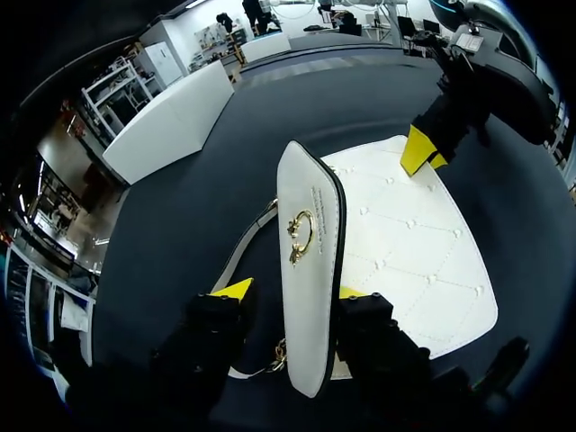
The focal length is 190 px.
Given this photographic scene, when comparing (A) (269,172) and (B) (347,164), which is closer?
(B) (347,164)

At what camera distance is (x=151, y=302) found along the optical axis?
0.675ft

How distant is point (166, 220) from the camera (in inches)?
11.42

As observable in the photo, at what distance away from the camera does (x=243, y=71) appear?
86.5 cm

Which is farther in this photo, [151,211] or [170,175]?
[170,175]

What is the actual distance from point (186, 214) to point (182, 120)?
210mm

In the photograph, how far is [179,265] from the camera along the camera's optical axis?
0.750 ft

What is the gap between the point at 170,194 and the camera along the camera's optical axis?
329 mm

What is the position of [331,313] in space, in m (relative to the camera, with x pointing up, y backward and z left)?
(-0.048, -0.082, -0.021)

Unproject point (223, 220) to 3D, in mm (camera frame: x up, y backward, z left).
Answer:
(-7, -249, 87)

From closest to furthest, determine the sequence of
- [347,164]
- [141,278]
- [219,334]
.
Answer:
[219,334] < [347,164] < [141,278]

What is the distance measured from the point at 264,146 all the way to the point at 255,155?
25mm

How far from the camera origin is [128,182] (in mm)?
434

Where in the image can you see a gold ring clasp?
(301, 236)

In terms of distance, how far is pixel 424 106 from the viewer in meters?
0.28

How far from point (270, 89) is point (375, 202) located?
52.7 centimetres

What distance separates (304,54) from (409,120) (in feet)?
2.99

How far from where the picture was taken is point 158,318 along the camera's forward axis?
0.19 meters
